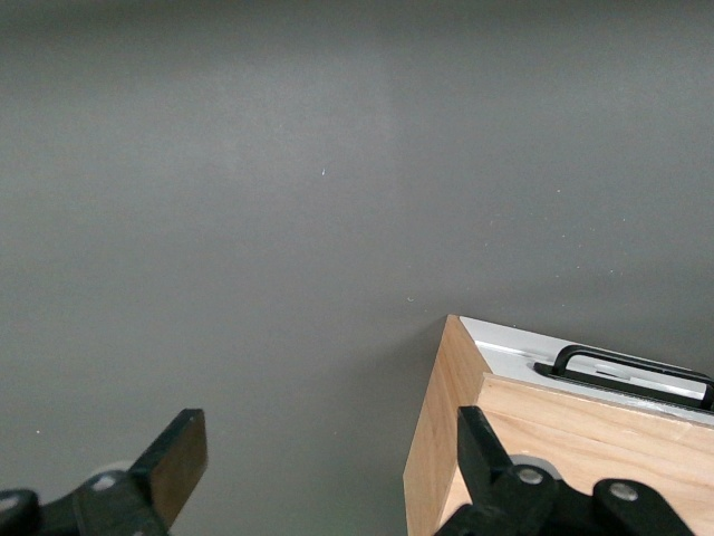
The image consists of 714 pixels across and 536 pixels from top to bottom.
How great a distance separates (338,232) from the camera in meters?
0.58

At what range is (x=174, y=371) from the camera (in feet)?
2.05

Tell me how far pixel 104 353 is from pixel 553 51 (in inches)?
28.78

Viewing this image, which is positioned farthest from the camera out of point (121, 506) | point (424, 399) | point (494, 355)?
point (424, 399)

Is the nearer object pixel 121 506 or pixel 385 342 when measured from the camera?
pixel 121 506

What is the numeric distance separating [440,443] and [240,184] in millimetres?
405

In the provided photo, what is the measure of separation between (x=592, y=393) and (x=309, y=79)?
1.574 ft

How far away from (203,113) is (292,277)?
24.3 centimetres

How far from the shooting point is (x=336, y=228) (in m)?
0.58

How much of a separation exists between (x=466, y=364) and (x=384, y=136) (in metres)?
0.30

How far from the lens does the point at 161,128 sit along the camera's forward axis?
0.56 metres

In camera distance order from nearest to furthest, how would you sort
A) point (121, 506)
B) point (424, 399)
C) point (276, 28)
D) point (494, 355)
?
point (121, 506) → point (494, 355) → point (276, 28) → point (424, 399)

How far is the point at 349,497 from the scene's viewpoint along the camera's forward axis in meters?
0.65

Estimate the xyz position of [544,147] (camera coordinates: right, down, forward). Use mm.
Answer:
(236, -160, 550)

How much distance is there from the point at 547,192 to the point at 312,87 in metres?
0.33

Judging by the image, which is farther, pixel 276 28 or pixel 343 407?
pixel 343 407

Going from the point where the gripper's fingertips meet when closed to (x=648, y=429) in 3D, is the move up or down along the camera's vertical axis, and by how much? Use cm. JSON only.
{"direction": "down", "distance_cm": 8.0}

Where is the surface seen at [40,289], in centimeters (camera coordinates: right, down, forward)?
(-45.5, 2.4, 61.0)

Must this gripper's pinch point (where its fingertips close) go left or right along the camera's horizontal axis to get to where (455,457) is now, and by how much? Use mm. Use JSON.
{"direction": "right", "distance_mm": 101}

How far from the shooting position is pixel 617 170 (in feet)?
1.81

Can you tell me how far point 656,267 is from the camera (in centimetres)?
57.1

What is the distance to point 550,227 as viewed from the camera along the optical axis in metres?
0.57

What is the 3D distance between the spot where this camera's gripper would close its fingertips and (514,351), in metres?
0.36

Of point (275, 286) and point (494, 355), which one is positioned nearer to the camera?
point (494, 355)

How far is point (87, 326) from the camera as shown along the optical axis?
2.024ft

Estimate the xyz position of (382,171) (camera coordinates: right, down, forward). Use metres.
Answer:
(0.028, -0.132, 0.563)

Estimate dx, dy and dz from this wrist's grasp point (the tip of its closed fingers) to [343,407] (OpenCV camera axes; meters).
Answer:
(-0.015, 0.131, 0.459)
